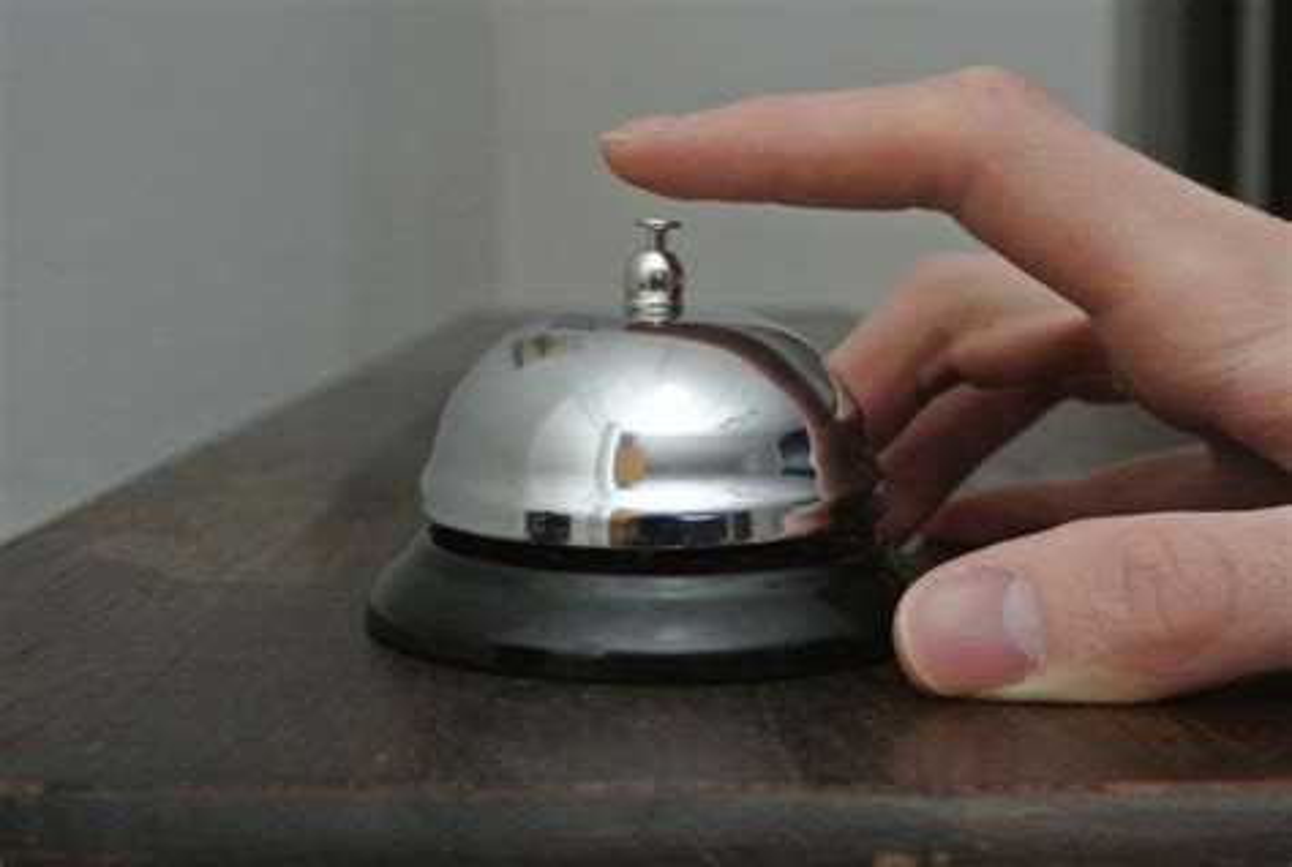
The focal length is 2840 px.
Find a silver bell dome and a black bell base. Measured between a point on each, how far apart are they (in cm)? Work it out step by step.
Silver bell dome: pixel (652, 429), depth ~ 44.6 cm
Black bell base: pixel (636, 617), depth ~ 43.6 cm
Difference in the image plane ~ 2.9 cm
Depth difference = 44.6 - 43.6 = 1.0 cm
Total distance = sqrt(difference in the image plane**2 + depth difference**2) = sqrt(2.9**2 + 1.0**2) = 3.1 cm
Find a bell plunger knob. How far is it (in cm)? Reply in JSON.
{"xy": [655, 276], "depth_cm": 47.4}
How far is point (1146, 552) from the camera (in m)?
0.425
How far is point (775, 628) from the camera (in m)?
0.439
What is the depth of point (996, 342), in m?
0.577
